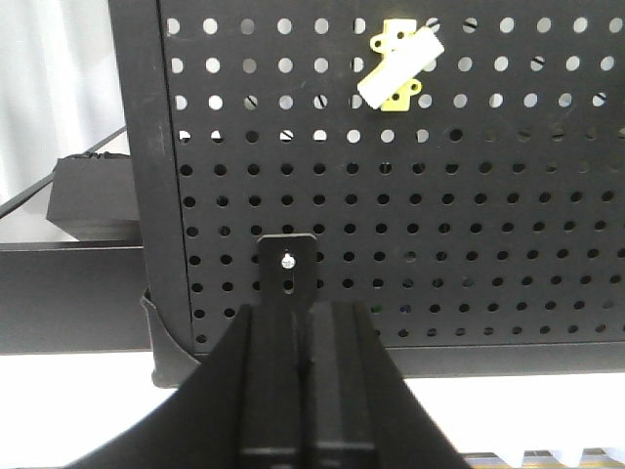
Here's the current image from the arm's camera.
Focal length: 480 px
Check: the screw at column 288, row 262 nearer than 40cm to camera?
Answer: Yes.
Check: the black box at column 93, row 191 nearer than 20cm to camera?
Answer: No.
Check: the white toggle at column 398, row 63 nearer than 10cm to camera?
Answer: No.
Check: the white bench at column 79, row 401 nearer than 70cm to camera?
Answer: Yes.
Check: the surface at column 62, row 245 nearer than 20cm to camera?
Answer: No.
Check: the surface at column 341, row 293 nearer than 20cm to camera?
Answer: No.
